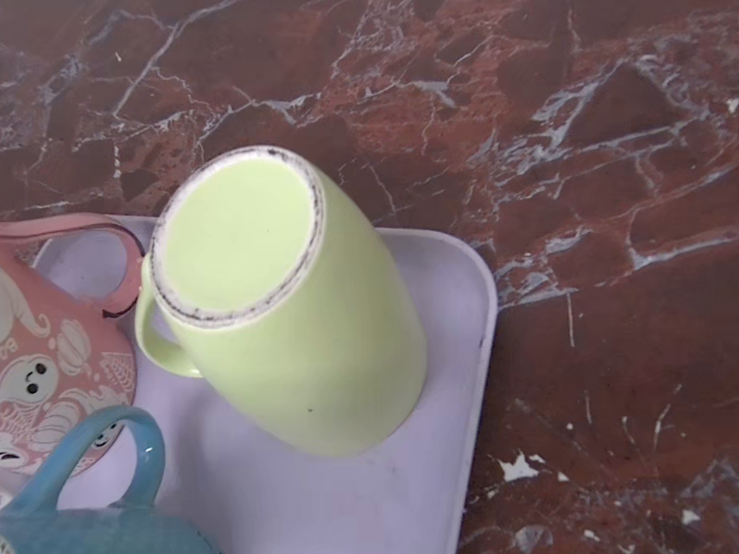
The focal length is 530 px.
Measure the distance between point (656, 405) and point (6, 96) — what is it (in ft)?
1.634

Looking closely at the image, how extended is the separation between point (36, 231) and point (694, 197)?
27.3cm

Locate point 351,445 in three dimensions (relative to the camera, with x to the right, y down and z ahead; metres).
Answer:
(-0.009, 0.063, 0.210)

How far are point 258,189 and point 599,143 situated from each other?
0.171 metres

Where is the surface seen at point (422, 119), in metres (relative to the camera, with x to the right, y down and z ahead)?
(0.023, -0.074, 0.297)

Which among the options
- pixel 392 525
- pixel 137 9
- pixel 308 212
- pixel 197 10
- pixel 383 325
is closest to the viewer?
pixel 308 212

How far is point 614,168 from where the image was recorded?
25.9 cm

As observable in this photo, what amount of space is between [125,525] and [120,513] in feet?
0.038

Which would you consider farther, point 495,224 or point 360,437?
point 495,224

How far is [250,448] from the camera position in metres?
0.232

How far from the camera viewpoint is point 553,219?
25.4 centimetres

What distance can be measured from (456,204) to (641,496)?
13.4 centimetres

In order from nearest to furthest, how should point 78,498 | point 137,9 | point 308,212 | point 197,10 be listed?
1. point 308,212
2. point 78,498
3. point 197,10
4. point 137,9

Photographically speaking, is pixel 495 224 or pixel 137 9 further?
pixel 137 9

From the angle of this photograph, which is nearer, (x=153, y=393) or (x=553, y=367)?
(x=553, y=367)

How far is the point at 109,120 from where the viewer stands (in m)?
0.369

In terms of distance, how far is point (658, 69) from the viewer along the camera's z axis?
0.277 metres

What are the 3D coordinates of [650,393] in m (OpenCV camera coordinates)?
(0.097, 0.041, 0.214)

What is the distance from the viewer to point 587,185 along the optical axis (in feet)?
0.848

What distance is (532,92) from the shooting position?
0.288 metres

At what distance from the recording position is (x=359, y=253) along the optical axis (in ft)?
0.525

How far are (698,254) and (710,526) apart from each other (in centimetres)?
9.4

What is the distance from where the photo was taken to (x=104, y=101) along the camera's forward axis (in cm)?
38.0
